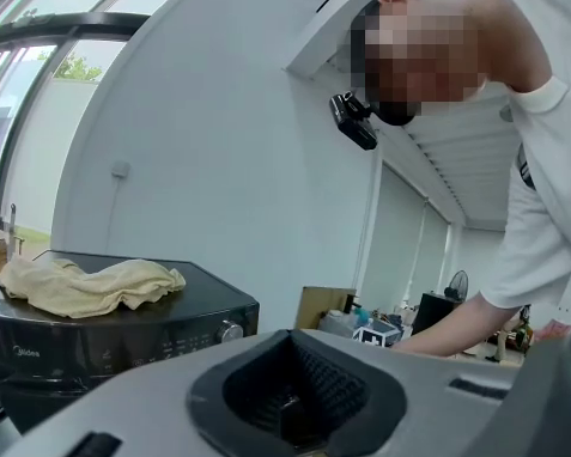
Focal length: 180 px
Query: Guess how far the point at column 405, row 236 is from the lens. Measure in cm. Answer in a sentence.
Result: The depth of the point at column 405, row 236 is 245 centimeters.
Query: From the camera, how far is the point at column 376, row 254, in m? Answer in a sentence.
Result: Measured from the camera, the point at column 376, row 254 is 2.10 meters away.
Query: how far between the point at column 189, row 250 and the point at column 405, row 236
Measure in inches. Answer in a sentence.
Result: The point at column 405, row 236 lies at a distance from the point at column 189, row 250 of about 110 inches.
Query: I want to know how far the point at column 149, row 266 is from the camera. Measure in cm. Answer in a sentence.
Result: The camera sees the point at column 149, row 266 at a depth of 32 centimeters.
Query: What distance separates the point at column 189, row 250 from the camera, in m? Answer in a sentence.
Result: The z-distance from the camera to the point at column 189, row 250 is 1.01 meters.
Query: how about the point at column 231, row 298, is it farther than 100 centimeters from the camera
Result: no
